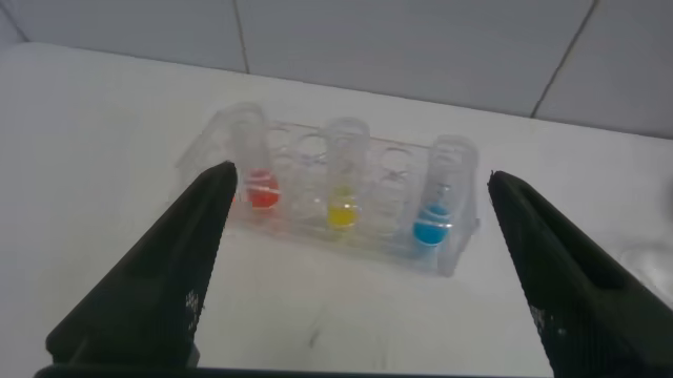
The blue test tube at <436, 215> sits 26.4 centimetres from the camera.
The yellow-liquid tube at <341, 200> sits 28.7 centimetres from the camera.
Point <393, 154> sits 39.5 centimetres from the camera.
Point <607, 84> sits 39.2 centimetres from the camera.
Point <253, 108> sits 44.9 centimetres from the camera.
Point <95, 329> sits 6.4 centimetres from the camera.
